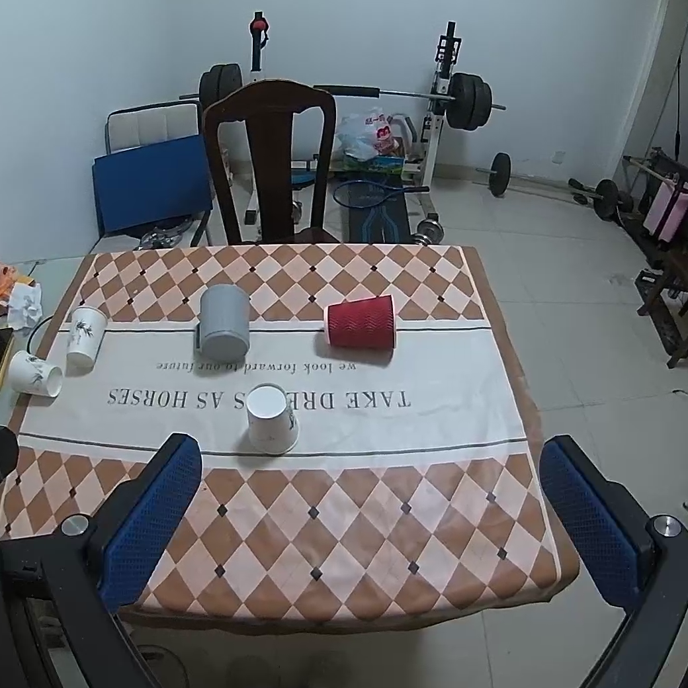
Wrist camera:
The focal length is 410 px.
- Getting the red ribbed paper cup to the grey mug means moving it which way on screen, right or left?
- left
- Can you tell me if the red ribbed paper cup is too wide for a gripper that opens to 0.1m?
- no
